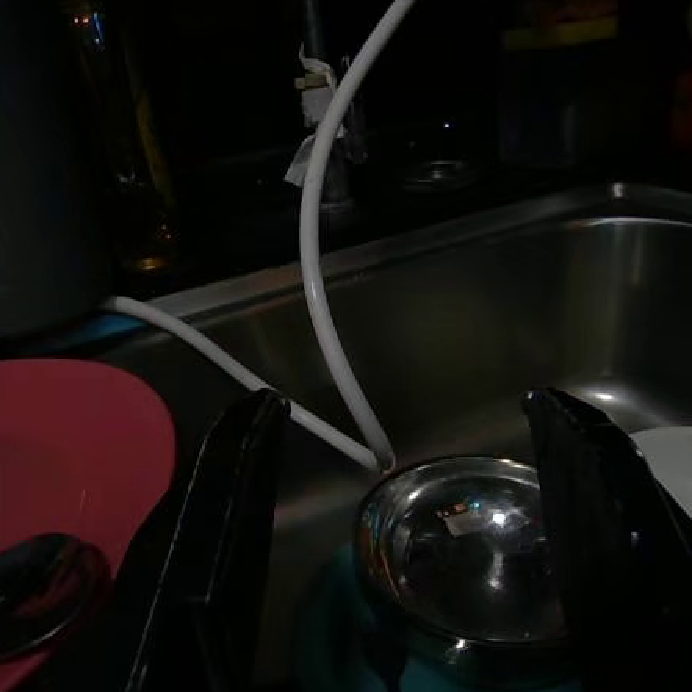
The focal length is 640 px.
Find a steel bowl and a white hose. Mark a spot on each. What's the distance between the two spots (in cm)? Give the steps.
Steel bowl: at (451, 542), depth ≈ 41.0 cm
White hose: at (367, 421), depth ≈ 34.0 cm
Gap in the image plane ≈ 10.3 cm
Depth gap = 41.0 - 34.0 = 7.0 cm
Total distance = sqrt(gap in the image plane^2 + depth gap^2) = sqrt(10.3^2 + 7.0^2) = 12.5 cm
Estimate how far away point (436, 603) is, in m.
0.38
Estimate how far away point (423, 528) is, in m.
0.41
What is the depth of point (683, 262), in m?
0.51
